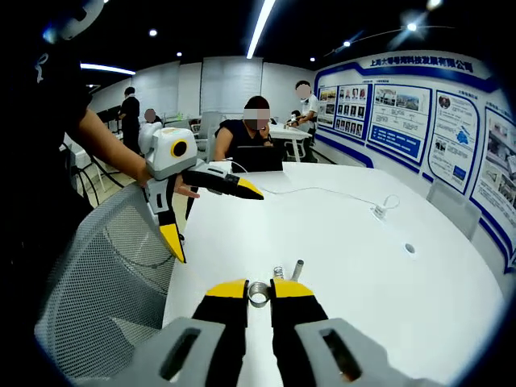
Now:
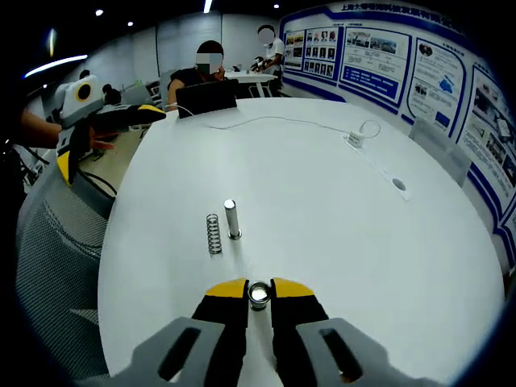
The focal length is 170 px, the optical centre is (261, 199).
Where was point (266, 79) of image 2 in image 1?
[301, 137]
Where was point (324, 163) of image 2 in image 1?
[354, 233]
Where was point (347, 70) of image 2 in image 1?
[375, 130]
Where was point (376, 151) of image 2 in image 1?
[395, 220]
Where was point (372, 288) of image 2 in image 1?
[380, 321]
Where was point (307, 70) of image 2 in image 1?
[338, 128]
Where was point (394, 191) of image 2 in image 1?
[405, 254]
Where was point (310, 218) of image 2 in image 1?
[342, 274]
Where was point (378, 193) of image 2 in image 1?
[392, 256]
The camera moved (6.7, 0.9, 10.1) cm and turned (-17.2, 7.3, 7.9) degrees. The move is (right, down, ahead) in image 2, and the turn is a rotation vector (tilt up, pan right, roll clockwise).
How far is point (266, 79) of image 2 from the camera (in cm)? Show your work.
In image 1: (301, 137)
Lens distortion: too large to triangulate
Estimated depth ≈ 171.1 cm
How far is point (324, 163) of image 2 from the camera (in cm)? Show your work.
In image 1: (354, 233)
Lens distortion: too large to triangulate
Estimated depth ≈ 32.8 cm
